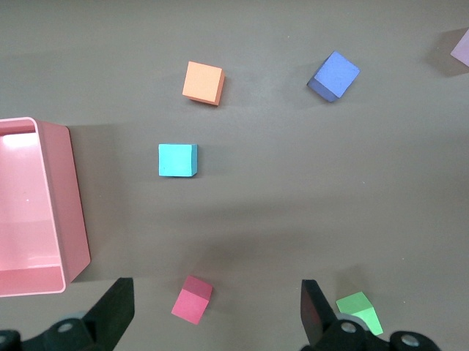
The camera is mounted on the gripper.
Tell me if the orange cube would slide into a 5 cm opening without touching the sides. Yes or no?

no

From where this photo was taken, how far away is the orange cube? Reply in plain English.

The range from the camera to the orange cube is 50.2 cm.

